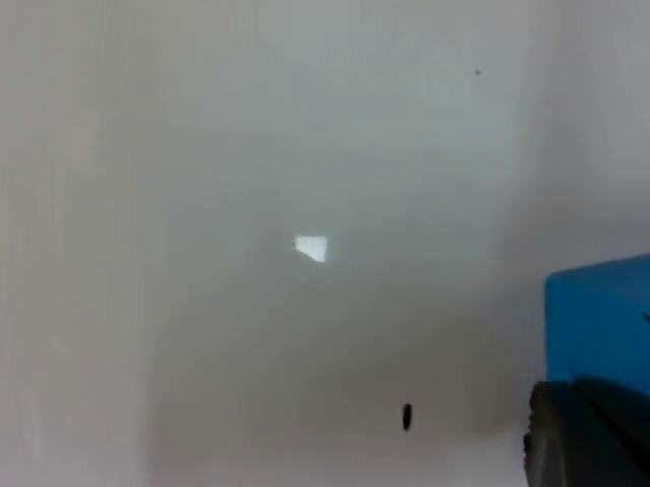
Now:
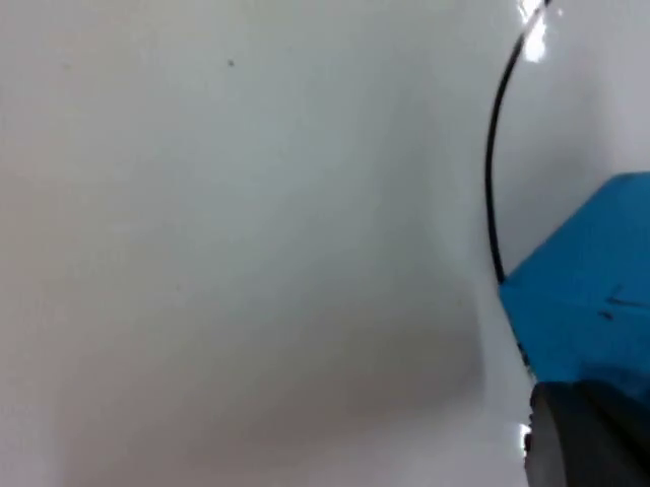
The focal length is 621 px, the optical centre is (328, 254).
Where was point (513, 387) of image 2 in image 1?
out of view
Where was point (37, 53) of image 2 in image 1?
out of view
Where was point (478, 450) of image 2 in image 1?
out of view
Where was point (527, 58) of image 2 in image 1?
out of view
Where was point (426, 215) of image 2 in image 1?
out of view
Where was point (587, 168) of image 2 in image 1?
out of view
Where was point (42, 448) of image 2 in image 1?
[588, 187]
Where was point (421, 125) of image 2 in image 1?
out of view
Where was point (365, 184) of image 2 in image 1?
out of view
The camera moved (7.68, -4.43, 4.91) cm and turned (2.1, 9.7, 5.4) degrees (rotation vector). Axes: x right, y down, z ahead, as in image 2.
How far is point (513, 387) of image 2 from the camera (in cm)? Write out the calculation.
Same point in image 1: out of view, so can't triangulate
Depth: about 15.4 cm
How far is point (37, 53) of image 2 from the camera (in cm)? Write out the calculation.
Same point in image 1: out of view, so can't triangulate
Depth: about 9.5 cm
